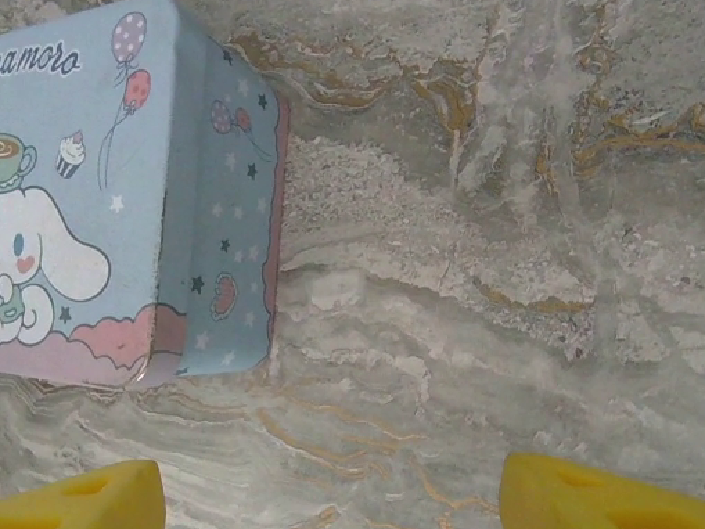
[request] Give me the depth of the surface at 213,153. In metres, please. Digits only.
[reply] 0.187
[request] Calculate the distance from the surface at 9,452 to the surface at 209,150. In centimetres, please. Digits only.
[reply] 22.2
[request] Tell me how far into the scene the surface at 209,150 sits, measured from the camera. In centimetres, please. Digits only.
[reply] 18.5
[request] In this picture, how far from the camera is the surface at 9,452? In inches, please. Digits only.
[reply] 11.1
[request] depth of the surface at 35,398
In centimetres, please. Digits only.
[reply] 27.9
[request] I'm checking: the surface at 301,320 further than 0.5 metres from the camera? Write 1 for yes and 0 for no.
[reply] 0
